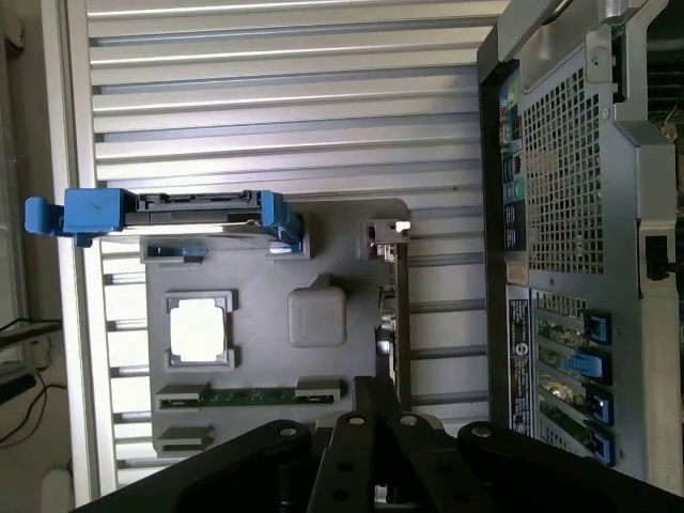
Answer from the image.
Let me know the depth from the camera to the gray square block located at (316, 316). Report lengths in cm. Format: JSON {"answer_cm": 20.9}
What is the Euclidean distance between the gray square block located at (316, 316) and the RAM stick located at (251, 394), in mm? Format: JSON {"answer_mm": 164}
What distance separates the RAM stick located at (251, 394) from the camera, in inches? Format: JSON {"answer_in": 13.3}
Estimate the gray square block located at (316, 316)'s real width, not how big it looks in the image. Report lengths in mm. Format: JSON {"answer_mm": 28}
